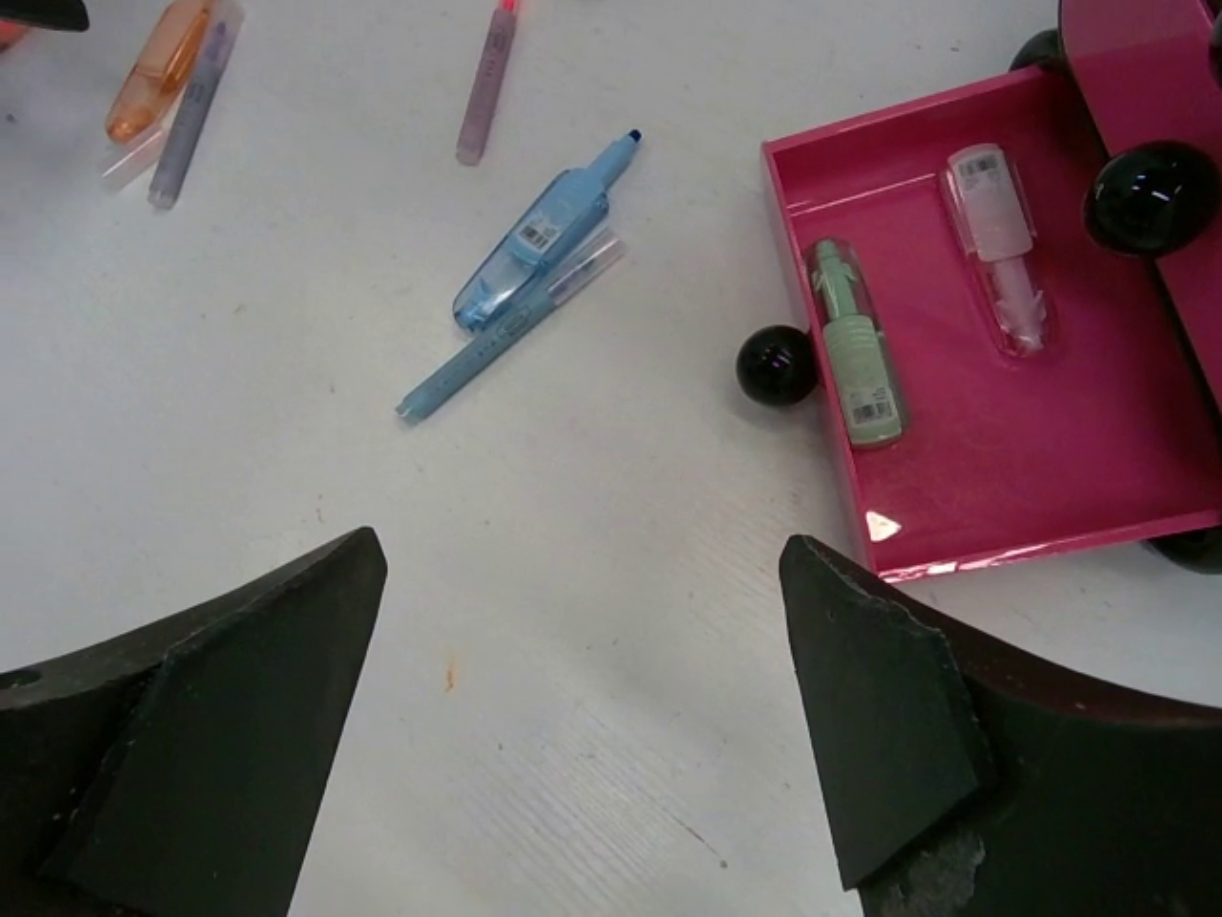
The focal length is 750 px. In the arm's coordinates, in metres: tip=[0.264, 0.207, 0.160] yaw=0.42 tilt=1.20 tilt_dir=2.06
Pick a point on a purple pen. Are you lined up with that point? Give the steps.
Purple pen: pixel (482, 106)
Where the gripper would land if it went straight down: (656, 624)
Gap right in the picture ~ -0.078 m
Gap up in the picture ~ 0.239 m
Picture right, in the arm's axes = (cos(yaw), sin(yaw)) = (cos(0.42), sin(0.42)) = (0.913, 0.408)
Picture up, in the arm's axes = (-sin(yaw), cos(yaw)) = (-0.408, 0.913)
Move = gap right * picture right + gap up * picture up = -0.078 * (0.913, 0.408) + 0.239 * (-0.408, 0.913) = (-0.169, 0.186) m
Goal = tip + move = (0.264, 0.207) + (-0.169, 0.186) = (0.095, 0.393) m
Length of the move = sqrt((-0.169)**2 + 0.186**2) = 0.251 m
Lined up (within 0.02 m)? 0.251 >= 0.02, so no
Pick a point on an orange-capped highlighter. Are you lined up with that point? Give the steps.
Orange-capped highlighter: pixel (159, 75)
Where the gripper would land if it went straight down: (656, 624)
Gap right in the picture ~ -0.251 m
Gap up in the picture ~ 0.275 m
Picture right, in the arm's axes = (cos(yaw), sin(yaw)) = (cos(0.42), sin(0.42)) = (0.913, 0.408)
Picture up, in the arm's axes = (-sin(yaw), cos(yaw)) = (-0.408, 0.913)
Move = gap right * picture right + gap up * picture up = -0.251 * (0.913, 0.408) + 0.275 * (-0.408, 0.913) = (-0.341, 0.149) m
Goal = tip + move = (0.264, 0.207) + (-0.341, 0.149) = (-0.077, 0.356) m
Length of the move = sqrt((-0.341)**2 + 0.149**2) = 0.372 m
Lined up (within 0.02 m)? 0.372 >= 0.02, so no
